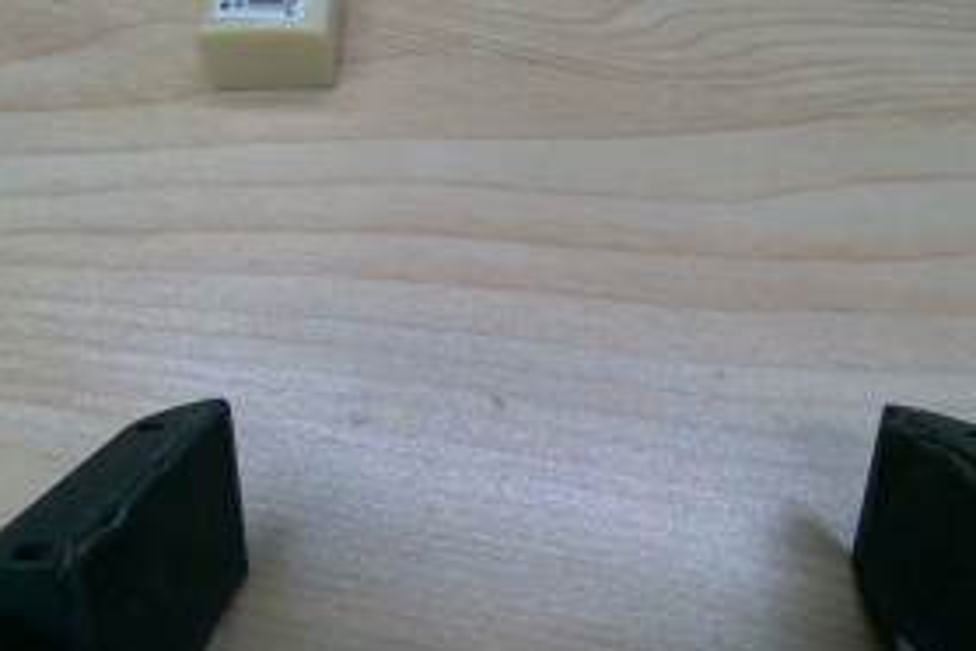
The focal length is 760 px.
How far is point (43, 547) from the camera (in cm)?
6.3
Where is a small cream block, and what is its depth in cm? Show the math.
Position in the image: (267, 40)
Edge pixels: (201, 45), (337, 45)
Span in pixels = 337 - 201 = 136 px
Physical span ≈ 2.4 cm
Depth = focal length * physical span / span in pixels = 760 * 2.4 / 136 = 13.4 cm
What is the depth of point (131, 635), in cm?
6.8
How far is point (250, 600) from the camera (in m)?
0.098
